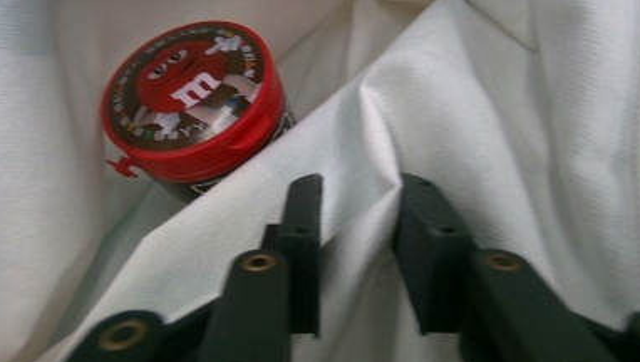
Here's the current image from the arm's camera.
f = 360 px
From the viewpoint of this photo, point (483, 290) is 2.5 in away.
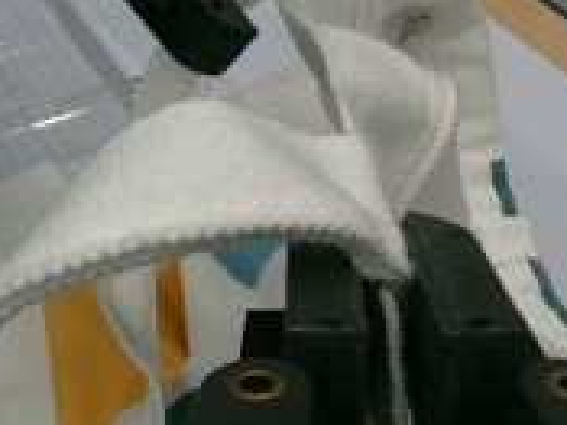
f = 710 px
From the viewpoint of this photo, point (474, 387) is 2.9 in away.
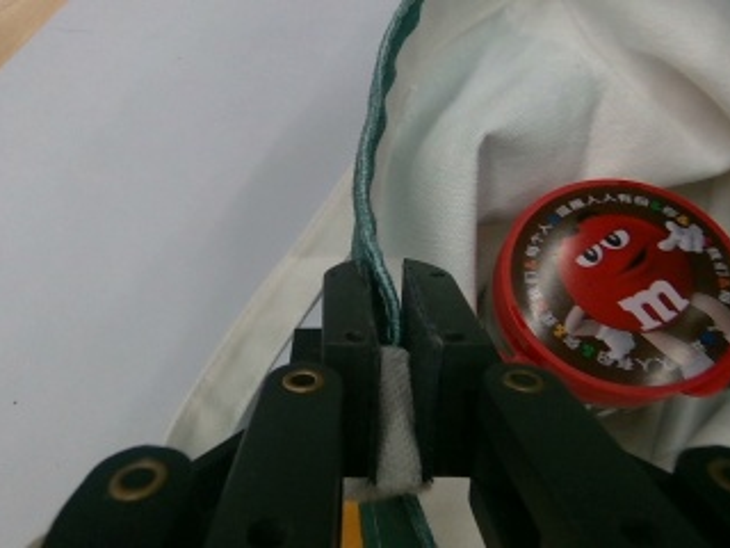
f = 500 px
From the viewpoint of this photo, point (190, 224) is 9.6 in away.
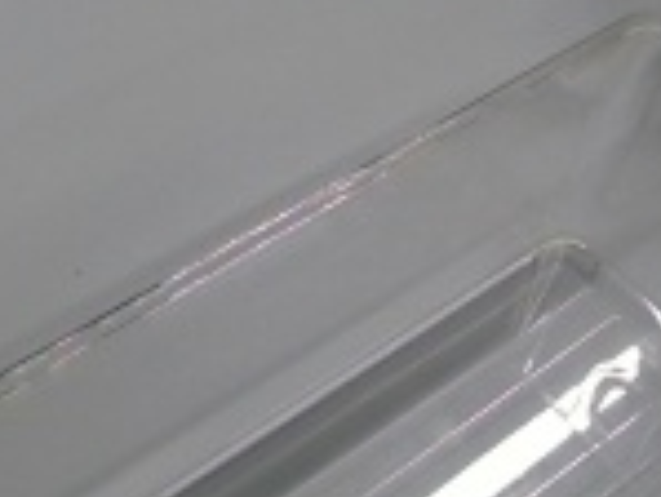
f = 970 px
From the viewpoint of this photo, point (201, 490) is 8.6 in away.
